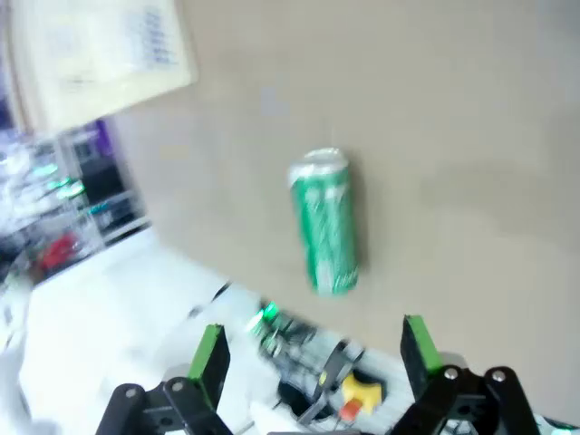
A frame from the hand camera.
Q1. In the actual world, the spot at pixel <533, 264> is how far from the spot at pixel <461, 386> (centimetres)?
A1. 15.1 centimetres.

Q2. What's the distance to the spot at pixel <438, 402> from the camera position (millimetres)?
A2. 86 millimetres.

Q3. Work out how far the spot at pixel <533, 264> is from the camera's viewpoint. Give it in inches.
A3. 7.6 inches.

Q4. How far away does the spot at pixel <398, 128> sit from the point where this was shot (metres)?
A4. 0.225 metres.

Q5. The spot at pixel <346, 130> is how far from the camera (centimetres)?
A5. 25.7 centimetres.

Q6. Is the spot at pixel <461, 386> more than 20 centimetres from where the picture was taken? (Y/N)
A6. N.

